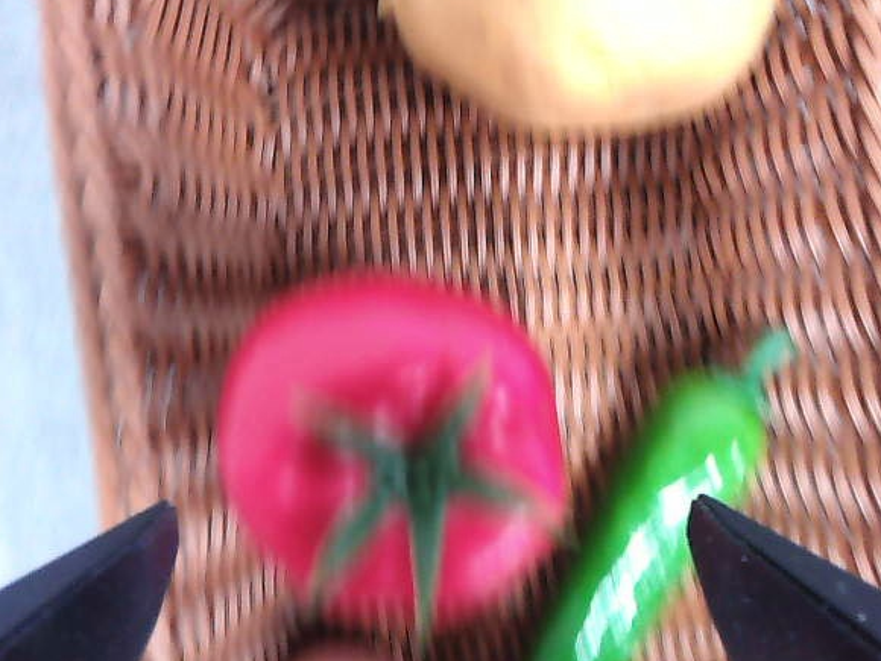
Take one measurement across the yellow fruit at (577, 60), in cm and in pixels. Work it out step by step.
True span ≈ 8.5 cm
Edge pixels: (415, 60), (752, 60)
Span in pixels = 752 − 415 = 337 px
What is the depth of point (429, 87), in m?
0.213
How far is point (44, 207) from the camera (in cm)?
22.3
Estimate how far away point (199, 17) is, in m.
0.189
